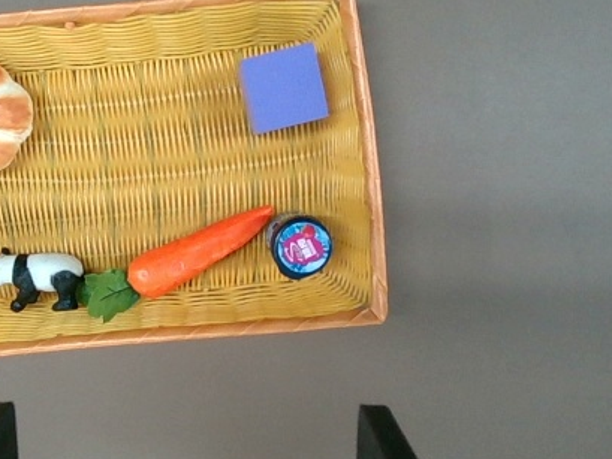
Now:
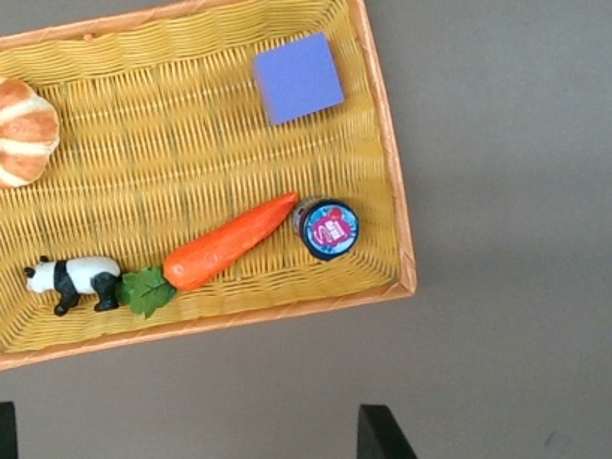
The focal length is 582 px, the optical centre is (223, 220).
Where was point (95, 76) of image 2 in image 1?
[75, 67]
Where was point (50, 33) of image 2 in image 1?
[30, 17]
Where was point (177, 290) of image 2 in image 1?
[140, 296]
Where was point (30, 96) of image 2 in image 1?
[5, 81]
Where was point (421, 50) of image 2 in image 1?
[413, 71]
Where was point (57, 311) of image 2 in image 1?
[13, 307]
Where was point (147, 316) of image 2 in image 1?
[106, 320]
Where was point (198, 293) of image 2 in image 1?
[162, 301]
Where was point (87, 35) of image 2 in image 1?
[69, 23]
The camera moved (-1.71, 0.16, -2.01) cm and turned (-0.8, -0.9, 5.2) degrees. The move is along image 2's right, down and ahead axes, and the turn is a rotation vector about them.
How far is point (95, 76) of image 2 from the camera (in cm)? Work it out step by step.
Match in image 1: (75, 67)
Lens distortion: small
With the camera's turn undone = (75, 67) rotated by (0.8, 0.9, -5.2) degrees = (71, 73)
Shift in x = 71 − 95 = -24 px
Pixels from centre = 71 − 223 = -152 px
Depth = (focal length × move right − pixels from centre × move ahead) ÷ shift = (582 × (-1.71) − (-152) × (-2.01)) ÷ (-24) = (-995.22 − 305.52) ÷ (-24) = -1300.74 ÷ (-24) = 54.2 cm
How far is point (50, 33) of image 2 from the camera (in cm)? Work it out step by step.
Match in image 1: (30, 17)
Lens distortion: small
With the camera's turn undone = (30, 17) rotated by (0.8, 0.9, -5.2) degrees = (21, 27)
Shift in x = 21 − 50 = -29 px
Pixels from centre = 21 − 223 = -202 px
Depth = (focal length × move right − pixels from centre × move ahead) ÷ shift = (582 × (-1.71) − (-202) × (-2.01)) ÷ (-29) = (-995.22 − 406.02) ÷ (-29) = -1401.24 ÷ (-29) = 48.3 cm
